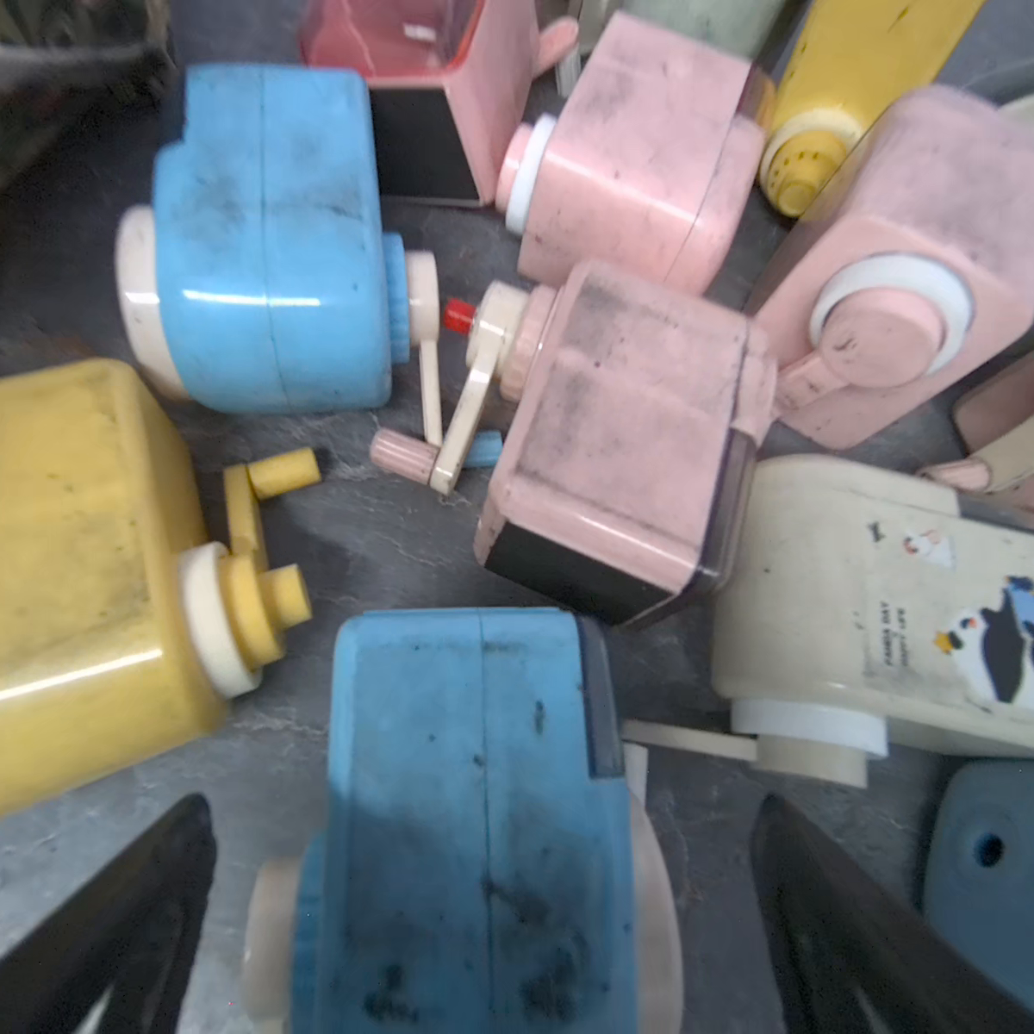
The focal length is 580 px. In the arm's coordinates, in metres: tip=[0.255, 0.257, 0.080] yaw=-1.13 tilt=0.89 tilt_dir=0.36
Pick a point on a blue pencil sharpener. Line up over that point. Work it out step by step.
Blue pencil sharpener: at (470, 715)
Where the gripper would land: (477, 835)
Offset right in the picture ≈ -0.002 m
Offset up in the picture ≈ 0.017 m
Picture right, in the arm's axes = (cos(yaw), sin(yaw)) = (cos(-1.13), sin(-1.13)) = (0.427, -0.904)
Picture up, in the arm's axes = (-sin(yaw), cos(yaw)) = (0.904, 0.427)
Move = offset right × picture right + offset up × picture up = -0.002 × (0.427, -0.904) + 0.017 × (0.904, 0.427) = (0.015, 0.009) m
Goal = tip + move = (0.255, 0.257) + (0.015, 0.009) = (0.270, 0.266) m
Distance to move = √(0.015² + 0.009²) = 0.017 m
Lined up to begin with (within 0.02 m)? 0.017 < 0.02, so yes
